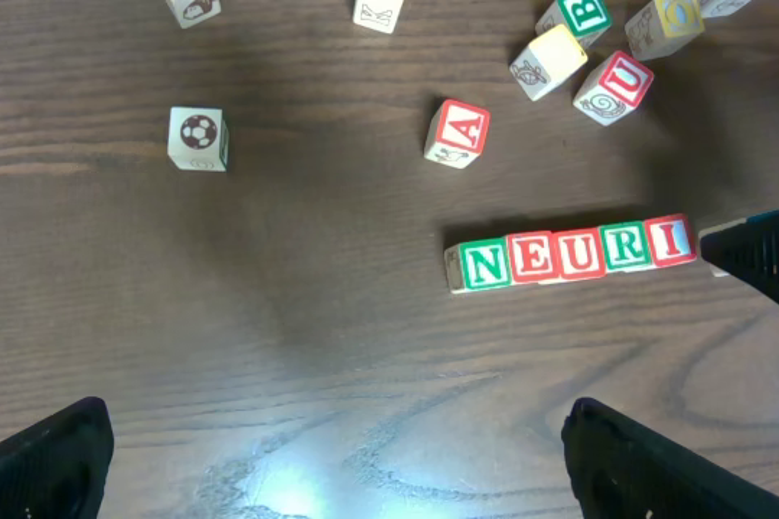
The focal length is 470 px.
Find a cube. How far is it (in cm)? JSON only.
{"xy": [196, 144], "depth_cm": 27.6}
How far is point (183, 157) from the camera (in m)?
0.281
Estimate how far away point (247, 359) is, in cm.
29.6
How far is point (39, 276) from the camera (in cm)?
29.1
